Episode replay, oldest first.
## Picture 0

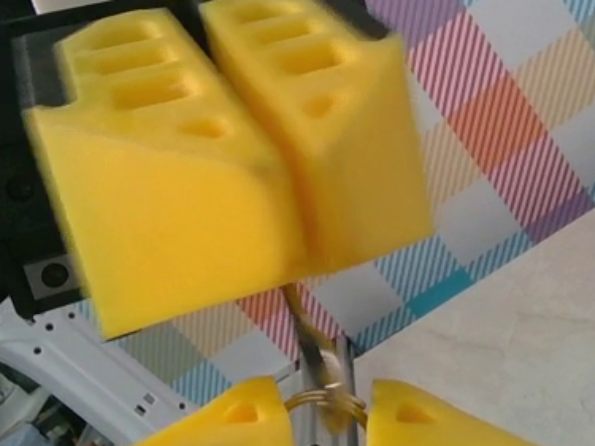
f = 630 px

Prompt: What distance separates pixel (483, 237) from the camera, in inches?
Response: 30.0

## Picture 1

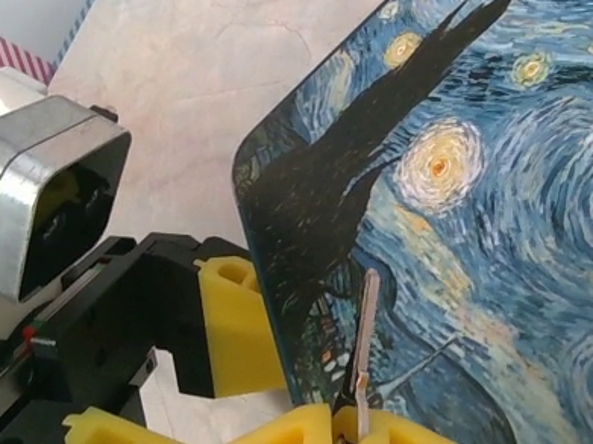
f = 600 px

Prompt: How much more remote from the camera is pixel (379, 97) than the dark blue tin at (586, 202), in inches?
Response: 1.9

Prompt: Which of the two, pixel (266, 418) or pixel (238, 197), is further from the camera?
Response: pixel (266, 418)

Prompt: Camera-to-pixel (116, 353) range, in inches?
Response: 7.9

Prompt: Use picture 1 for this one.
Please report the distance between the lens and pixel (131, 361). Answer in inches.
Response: 8.3

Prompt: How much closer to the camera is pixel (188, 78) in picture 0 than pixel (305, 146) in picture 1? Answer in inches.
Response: 3.4

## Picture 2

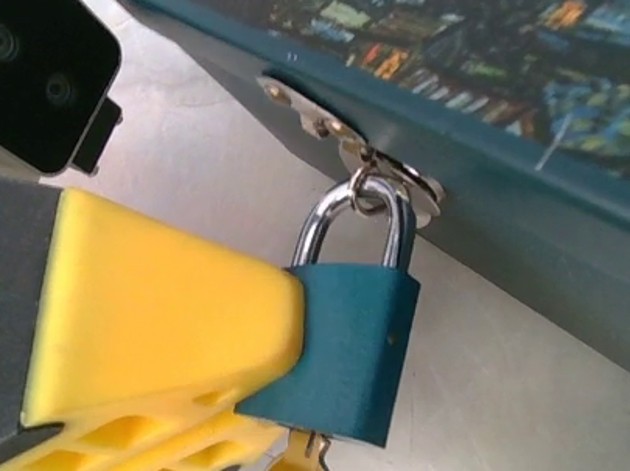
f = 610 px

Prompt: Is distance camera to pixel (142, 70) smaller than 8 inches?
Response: No

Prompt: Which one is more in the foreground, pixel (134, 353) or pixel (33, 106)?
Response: pixel (134, 353)

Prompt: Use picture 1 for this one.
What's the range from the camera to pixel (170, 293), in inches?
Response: 8.4

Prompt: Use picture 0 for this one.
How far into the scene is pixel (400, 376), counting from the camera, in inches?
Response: 26.3

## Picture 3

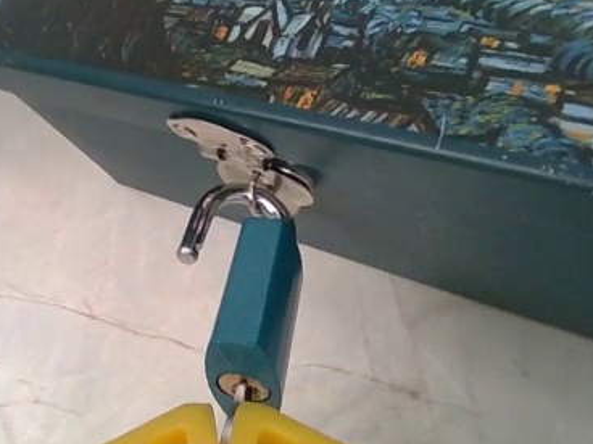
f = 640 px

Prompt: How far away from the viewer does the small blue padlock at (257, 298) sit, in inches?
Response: 3.6

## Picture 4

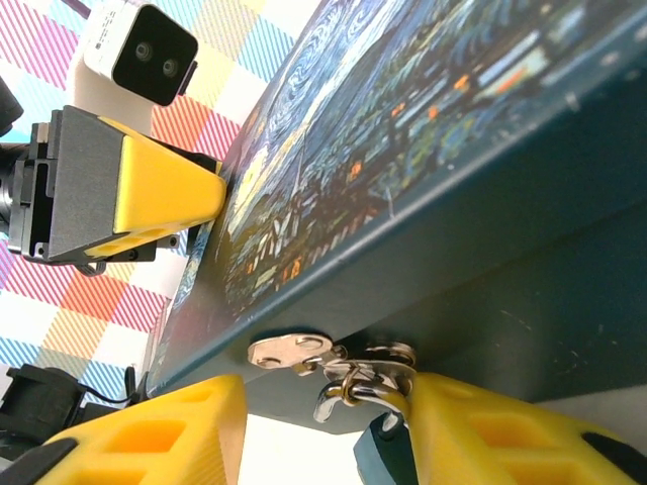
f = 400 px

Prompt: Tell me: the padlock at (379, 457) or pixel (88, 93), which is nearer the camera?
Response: padlock at (379, 457)

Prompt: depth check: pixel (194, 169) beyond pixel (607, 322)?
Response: Yes

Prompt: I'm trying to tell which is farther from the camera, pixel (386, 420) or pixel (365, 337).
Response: pixel (386, 420)

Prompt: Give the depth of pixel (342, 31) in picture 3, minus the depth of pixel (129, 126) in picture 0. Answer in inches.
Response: 1.1

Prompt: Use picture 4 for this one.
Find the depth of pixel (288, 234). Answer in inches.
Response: 3.0

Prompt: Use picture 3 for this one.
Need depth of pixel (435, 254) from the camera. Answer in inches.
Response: 5.3

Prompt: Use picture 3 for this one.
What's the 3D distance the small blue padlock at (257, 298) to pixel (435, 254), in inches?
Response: 2.1

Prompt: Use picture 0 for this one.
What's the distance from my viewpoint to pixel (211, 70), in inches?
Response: 3.5

